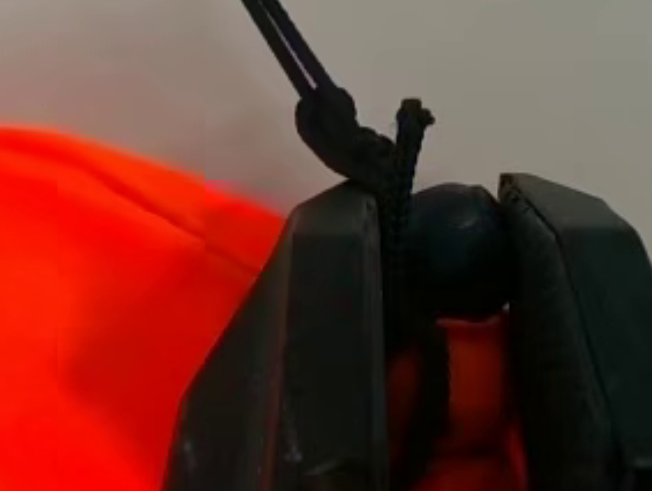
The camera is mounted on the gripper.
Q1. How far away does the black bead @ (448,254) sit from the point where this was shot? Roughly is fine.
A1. Around 89 mm.

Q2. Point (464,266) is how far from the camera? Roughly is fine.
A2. Around 89 mm.

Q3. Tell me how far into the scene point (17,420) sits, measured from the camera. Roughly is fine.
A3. Around 92 mm.

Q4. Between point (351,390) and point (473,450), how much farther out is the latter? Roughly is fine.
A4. Around 23 mm.

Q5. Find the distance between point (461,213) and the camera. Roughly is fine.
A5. Around 89 mm.

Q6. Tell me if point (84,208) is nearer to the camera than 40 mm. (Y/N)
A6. N.

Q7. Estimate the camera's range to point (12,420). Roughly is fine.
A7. Around 92 mm.

